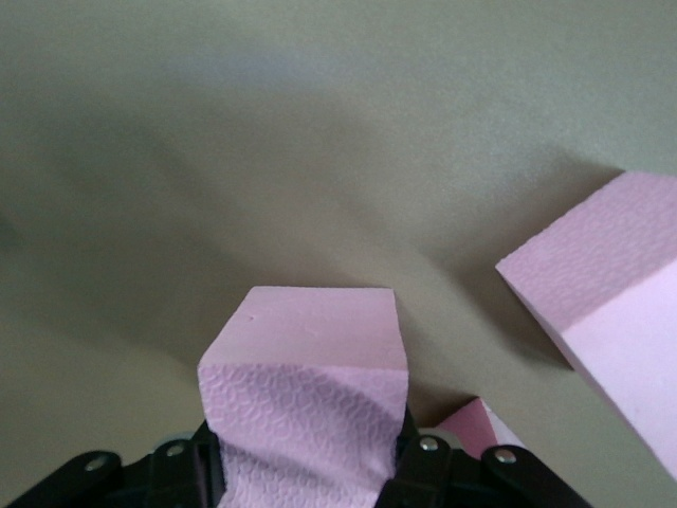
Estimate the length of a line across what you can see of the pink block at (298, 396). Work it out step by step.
Physical size: about 5.8 cm
Edge pixels: (202, 396), (405, 396)
Size in the image = 405 - 202 = 203 px
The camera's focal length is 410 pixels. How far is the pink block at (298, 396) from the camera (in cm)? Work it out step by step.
Distance from the camera = focal length * physical size / size in the image = 410 * 5.8 / 203 = 11.7 cm
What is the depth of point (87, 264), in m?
0.177
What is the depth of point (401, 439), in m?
0.120
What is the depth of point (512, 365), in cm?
17.5
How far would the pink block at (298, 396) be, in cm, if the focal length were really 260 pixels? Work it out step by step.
Distance from the camera = focal length * physical size / size in the image = 260 * 5.8 / 203 = 7.4 cm
